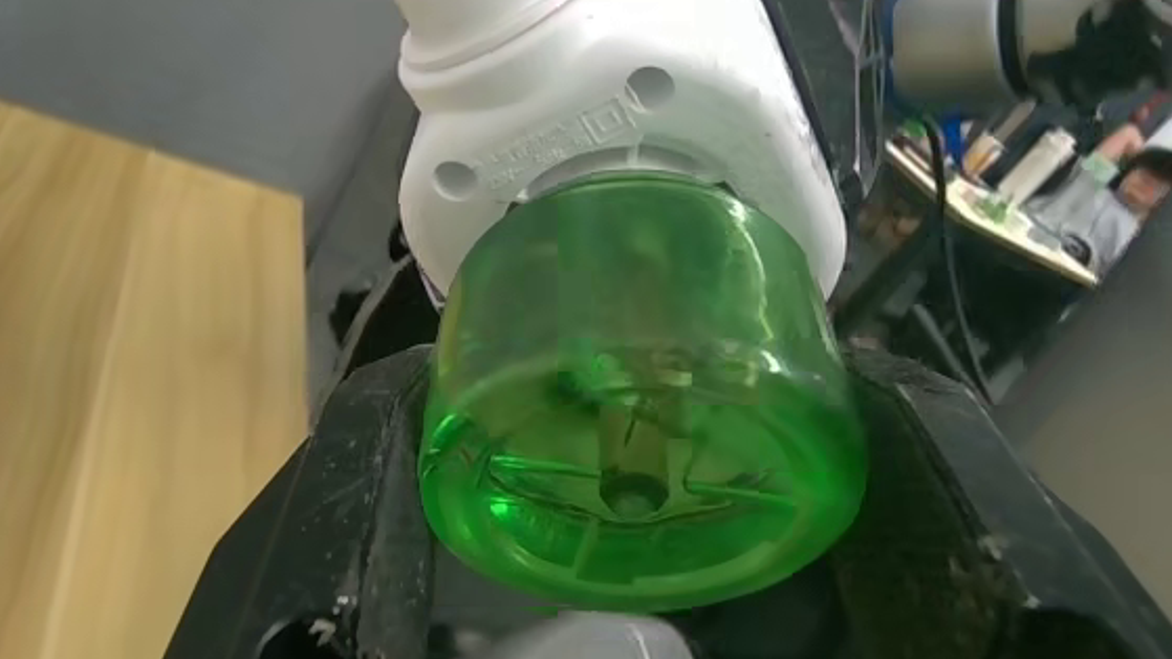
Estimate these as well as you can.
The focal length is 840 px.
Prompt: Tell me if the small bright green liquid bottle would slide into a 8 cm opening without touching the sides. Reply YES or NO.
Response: YES

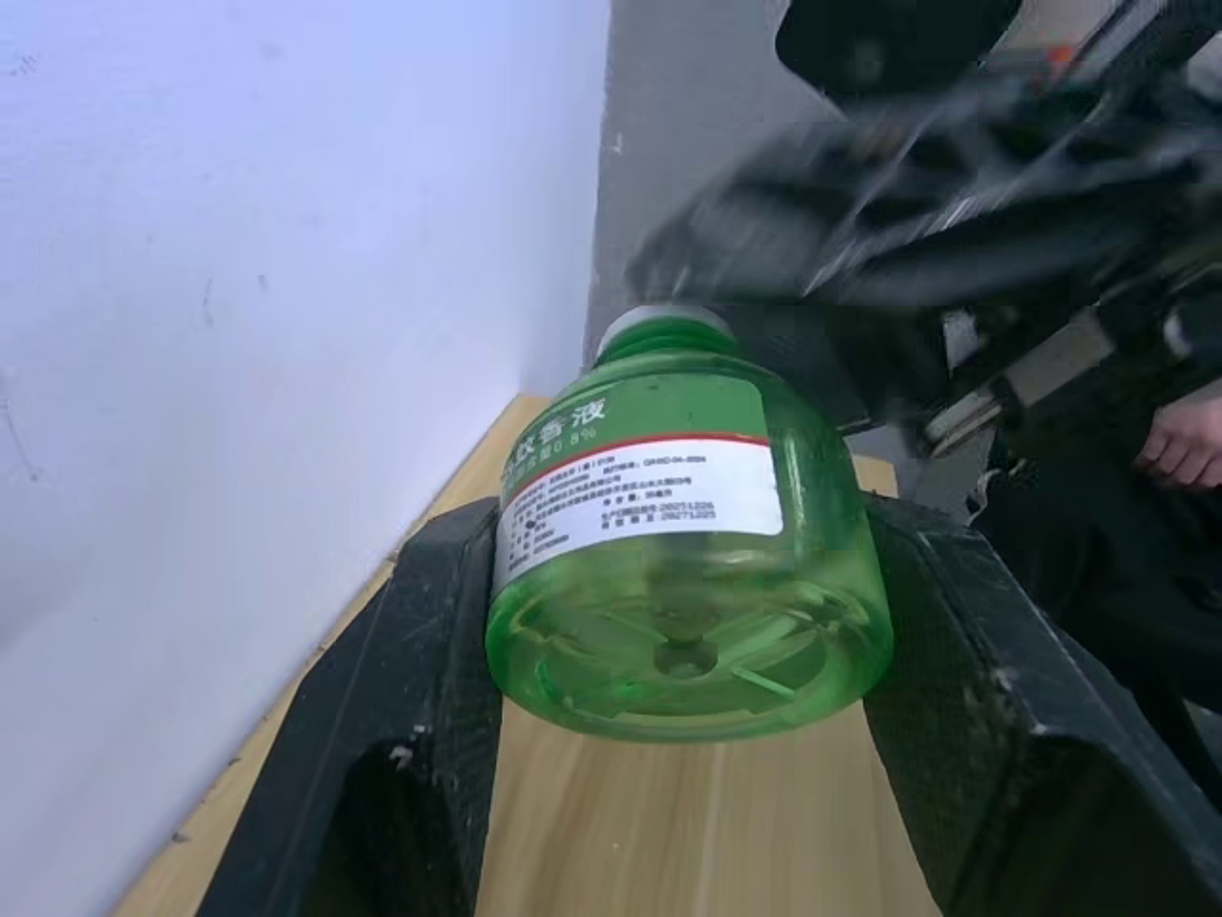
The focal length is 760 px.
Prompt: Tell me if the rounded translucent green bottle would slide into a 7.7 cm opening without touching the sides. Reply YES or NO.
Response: YES

